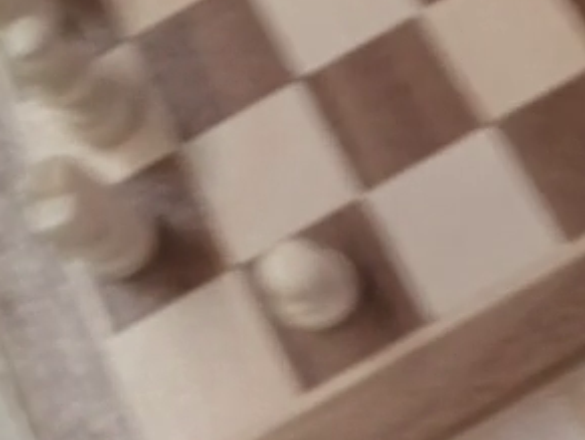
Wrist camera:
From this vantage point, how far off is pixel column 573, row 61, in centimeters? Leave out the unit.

20.8

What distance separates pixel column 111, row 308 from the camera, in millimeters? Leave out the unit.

215

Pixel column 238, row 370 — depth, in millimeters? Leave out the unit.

205

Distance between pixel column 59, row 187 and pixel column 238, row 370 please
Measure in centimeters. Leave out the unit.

5.2

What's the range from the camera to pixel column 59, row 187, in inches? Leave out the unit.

7.2

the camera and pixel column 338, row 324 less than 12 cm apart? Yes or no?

no

